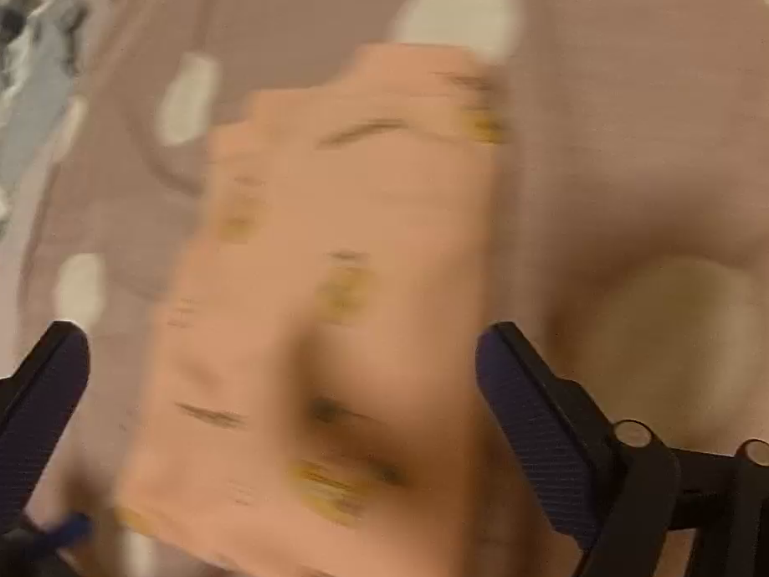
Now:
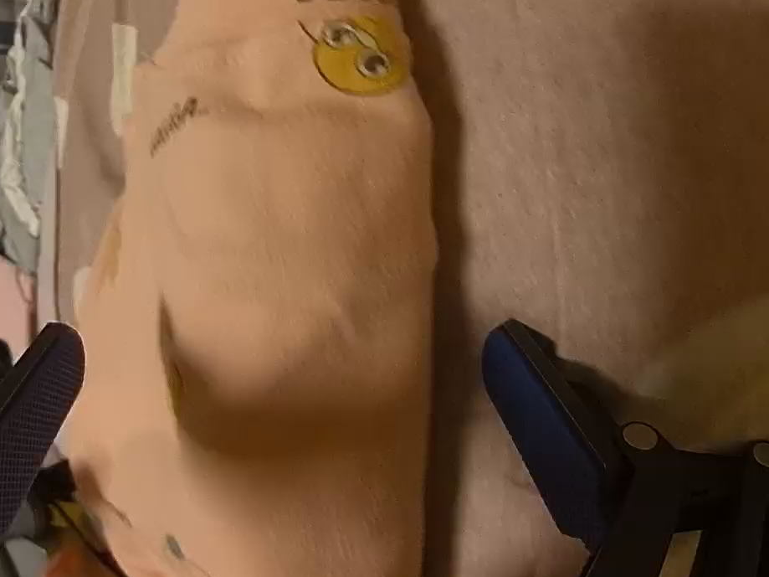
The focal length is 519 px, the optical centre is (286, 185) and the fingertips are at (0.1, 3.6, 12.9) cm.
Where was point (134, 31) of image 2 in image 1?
[213, 64]
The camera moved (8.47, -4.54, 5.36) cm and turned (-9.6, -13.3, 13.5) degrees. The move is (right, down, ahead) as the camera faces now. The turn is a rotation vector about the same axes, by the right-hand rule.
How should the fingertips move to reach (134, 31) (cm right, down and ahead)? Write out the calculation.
Same point in image 1: (213, 64)
Lens distortion: small
Corrected for the turn = (213, 64) rotated by (9.6, 13.3, -13.5) degrees = (295, -22)
Shift in x = 295 - 134 = 161 px
Pixels from centre = 295 - 286 = 9 px
Depth = (focal length · move right - pixels from centre · move ahead) / shift = (519 · 8.47 - 9 · 5.36) / 161 = (4395.93 - 48.24) / 161 = 4347.69 / 161 = 27.0 cm
Right of the camera ≈ -8.5 cm
Down from the camera ≈ -8.6 cm
Offset = (right, down, depth) - fingertips = (-8.5, -8.6, 27.0) - (0.1, 3.6, 12.9) = (-8.6, -12.2, 14.1) cm
If I closed now, would that point be between the fingertips? no
